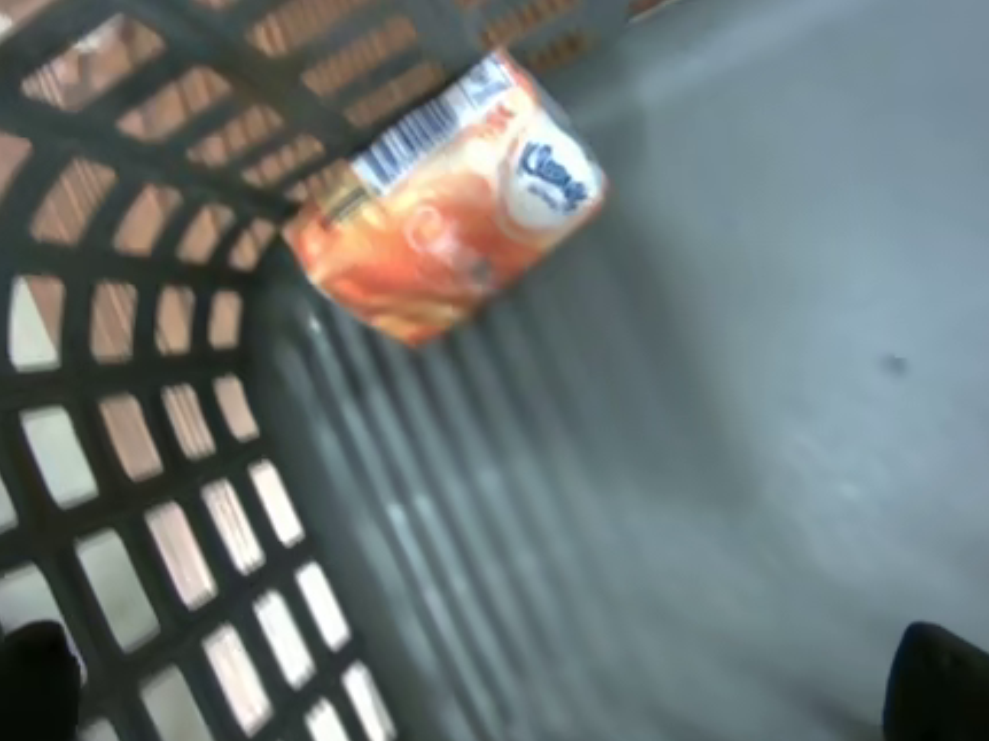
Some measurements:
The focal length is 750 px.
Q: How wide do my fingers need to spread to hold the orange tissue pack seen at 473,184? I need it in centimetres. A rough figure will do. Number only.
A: 5
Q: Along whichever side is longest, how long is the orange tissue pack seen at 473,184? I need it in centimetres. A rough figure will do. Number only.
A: 7
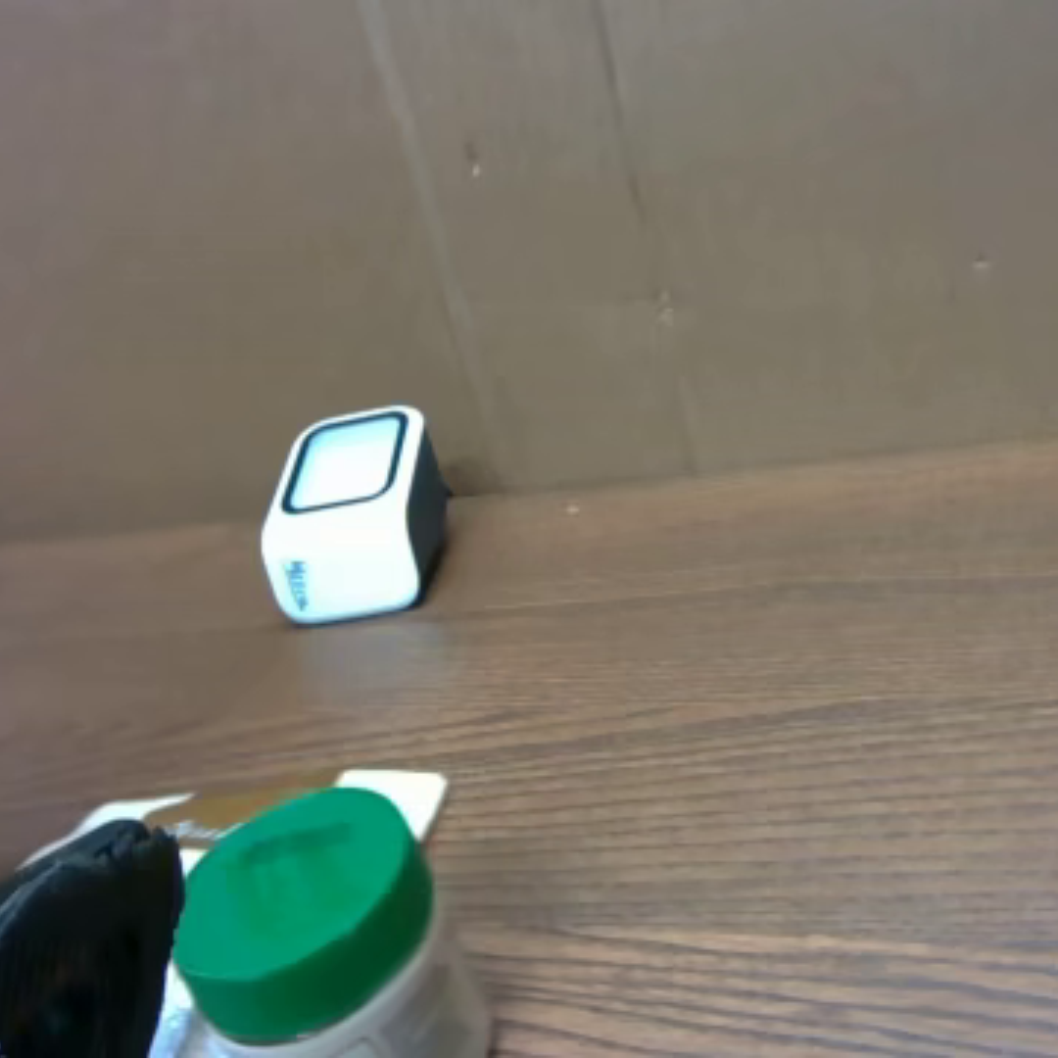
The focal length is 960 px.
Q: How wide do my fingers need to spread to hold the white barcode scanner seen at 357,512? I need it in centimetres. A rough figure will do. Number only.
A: 11
